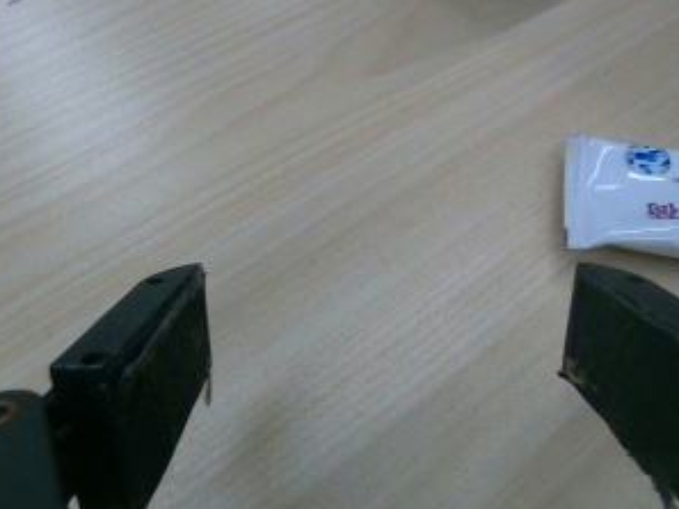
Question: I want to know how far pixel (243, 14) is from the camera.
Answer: 21.9 centimeters.

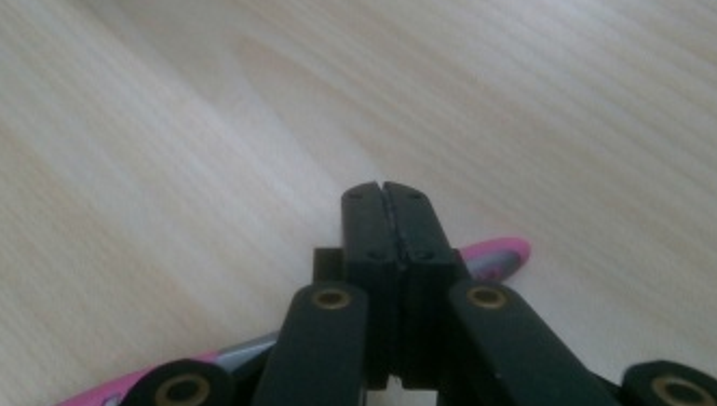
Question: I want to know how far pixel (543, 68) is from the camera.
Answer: 15.1 centimeters.

